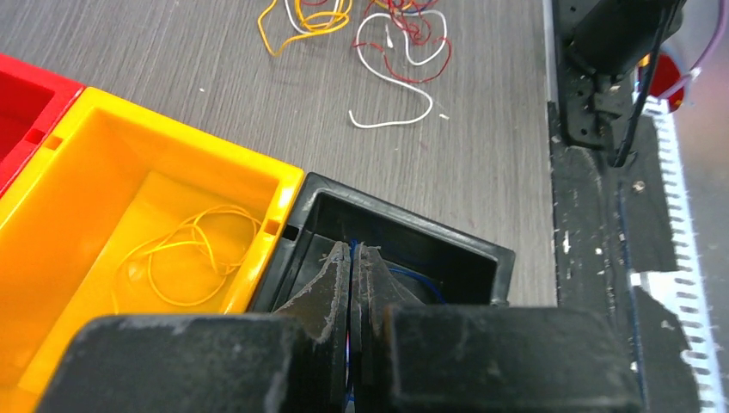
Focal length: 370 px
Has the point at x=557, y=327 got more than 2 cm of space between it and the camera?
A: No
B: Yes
B
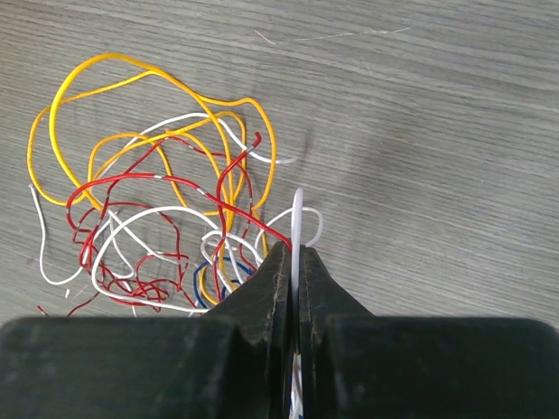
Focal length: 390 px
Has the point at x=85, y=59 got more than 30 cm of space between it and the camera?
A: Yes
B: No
B
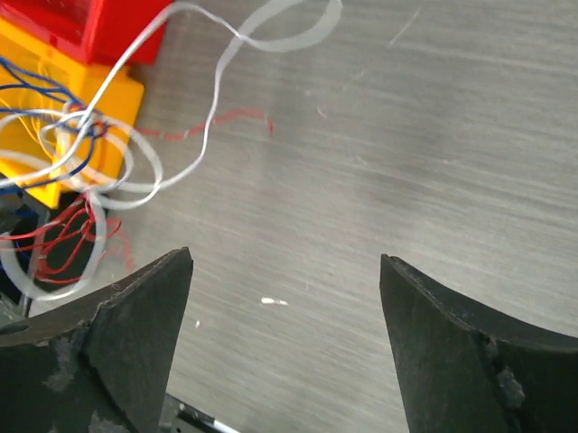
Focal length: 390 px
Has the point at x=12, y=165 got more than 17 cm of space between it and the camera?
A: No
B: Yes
B
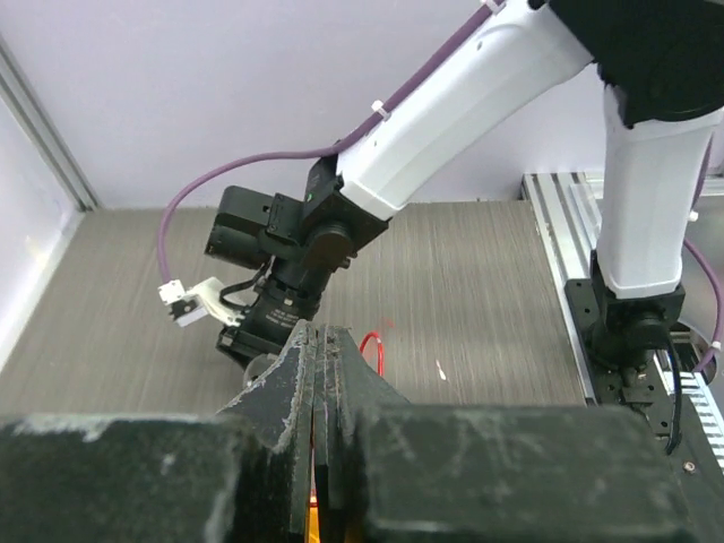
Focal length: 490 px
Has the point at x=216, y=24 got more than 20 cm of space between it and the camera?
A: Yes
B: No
A
